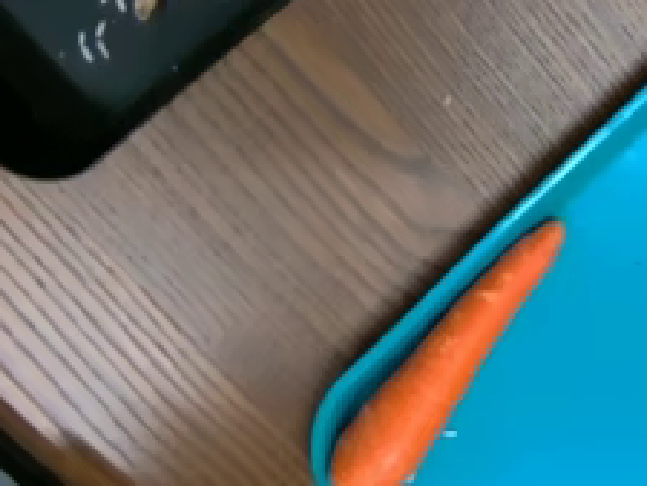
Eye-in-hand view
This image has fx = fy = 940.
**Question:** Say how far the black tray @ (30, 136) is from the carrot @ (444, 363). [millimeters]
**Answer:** 175 millimeters

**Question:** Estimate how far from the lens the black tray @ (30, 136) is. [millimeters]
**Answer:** I'd say 362 millimeters.

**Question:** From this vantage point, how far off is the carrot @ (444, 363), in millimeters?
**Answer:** 356 millimeters or so.

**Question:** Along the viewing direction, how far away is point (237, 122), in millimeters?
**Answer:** Approximately 356 millimeters.

